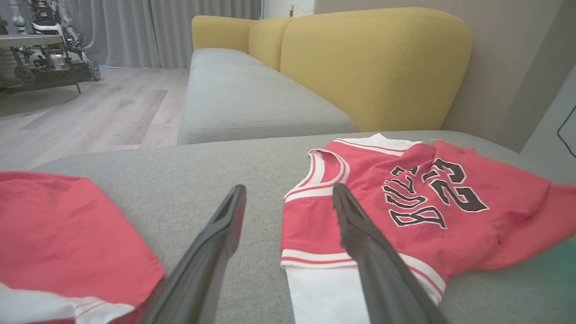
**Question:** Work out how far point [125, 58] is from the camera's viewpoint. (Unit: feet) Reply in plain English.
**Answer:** I'd say 9.8 feet.

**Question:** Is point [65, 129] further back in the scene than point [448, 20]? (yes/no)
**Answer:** yes

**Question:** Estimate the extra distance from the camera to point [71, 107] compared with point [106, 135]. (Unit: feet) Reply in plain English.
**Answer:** About 1.1 feet further away.

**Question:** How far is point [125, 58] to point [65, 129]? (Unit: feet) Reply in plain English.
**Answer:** ~7.9 feet

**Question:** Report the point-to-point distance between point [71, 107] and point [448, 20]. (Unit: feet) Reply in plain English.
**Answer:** roughly 7.4 feet

